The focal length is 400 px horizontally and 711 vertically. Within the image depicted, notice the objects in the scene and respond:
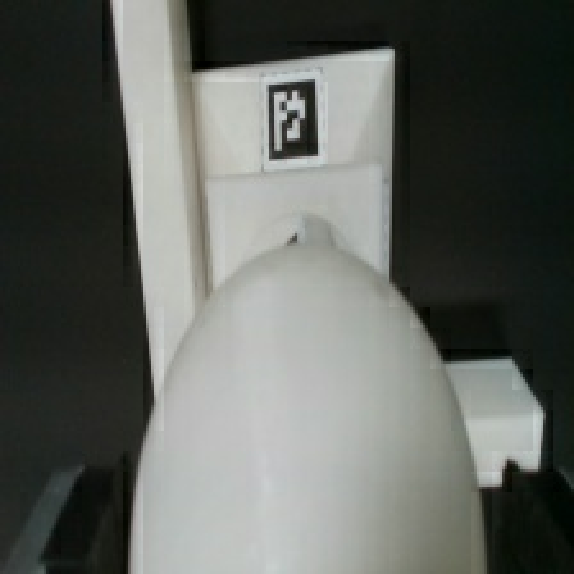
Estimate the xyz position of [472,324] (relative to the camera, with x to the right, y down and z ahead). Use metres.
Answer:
(0.090, 0.012, 0.202)

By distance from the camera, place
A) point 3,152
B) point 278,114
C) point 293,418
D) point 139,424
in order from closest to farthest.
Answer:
point 293,418, point 278,114, point 3,152, point 139,424

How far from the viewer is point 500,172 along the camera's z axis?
0.19 meters

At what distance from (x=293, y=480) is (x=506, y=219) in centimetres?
16.4

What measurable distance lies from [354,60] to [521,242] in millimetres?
97

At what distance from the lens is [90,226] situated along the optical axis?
0.633 feet

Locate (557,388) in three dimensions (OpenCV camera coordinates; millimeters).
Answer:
(137, 31, 208)

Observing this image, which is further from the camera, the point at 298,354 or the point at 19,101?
the point at 19,101

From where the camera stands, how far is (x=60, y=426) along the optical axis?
8.47 inches

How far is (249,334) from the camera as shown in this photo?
74mm

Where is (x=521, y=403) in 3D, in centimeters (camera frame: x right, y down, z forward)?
(10.0, 2.9, 17.6)

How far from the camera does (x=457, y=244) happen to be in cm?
19.4

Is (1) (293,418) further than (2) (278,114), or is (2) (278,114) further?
(2) (278,114)

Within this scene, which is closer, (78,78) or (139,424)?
(78,78)

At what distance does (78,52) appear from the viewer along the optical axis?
0.582 feet

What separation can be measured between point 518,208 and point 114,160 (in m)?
0.19

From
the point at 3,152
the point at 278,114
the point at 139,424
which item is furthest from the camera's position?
the point at 139,424

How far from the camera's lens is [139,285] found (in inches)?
7.83

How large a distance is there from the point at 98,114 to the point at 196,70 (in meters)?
0.05

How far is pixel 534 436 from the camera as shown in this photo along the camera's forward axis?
0.18 metres

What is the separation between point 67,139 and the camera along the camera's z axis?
0.18 m

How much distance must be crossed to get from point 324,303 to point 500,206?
5.85 inches

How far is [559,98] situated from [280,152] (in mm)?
126
